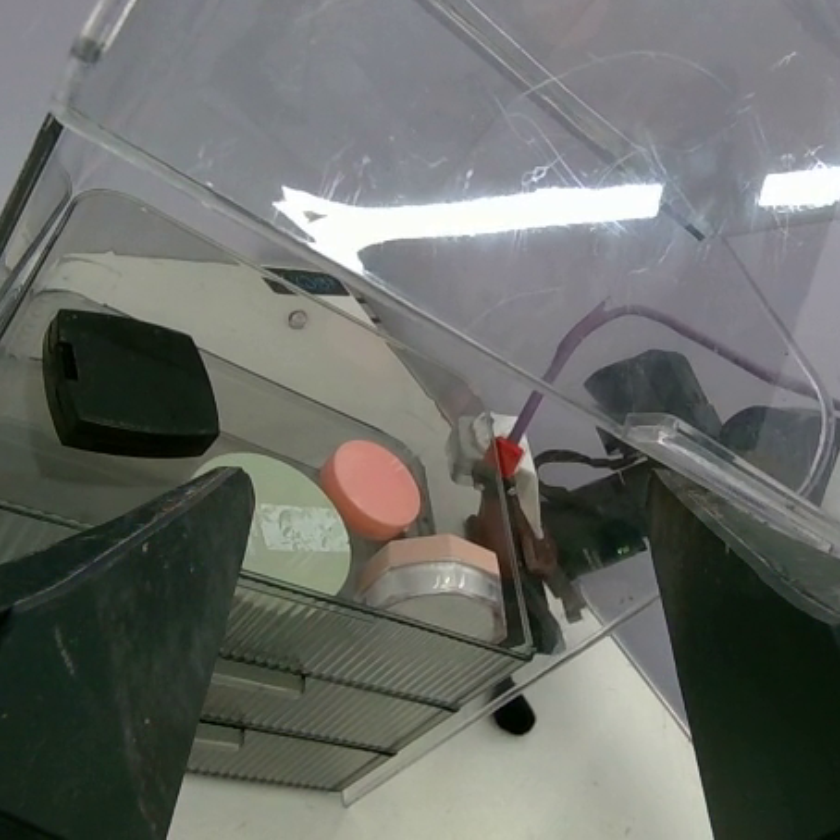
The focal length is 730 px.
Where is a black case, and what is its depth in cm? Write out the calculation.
Position in the image: (126, 382)
Endpoints: (45, 379), (213, 394)
Size in pixels = sqrt((213 - 45)**2 + (394 - 379)**2) = 169 px
Physical size ~ 7.0 cm
Depth = focal length * physical size / size in pixels = 730 * 7.0 / 169 = 30.2 cm
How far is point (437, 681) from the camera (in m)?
0.322
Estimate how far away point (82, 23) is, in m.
0.409
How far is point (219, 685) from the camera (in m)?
0.293
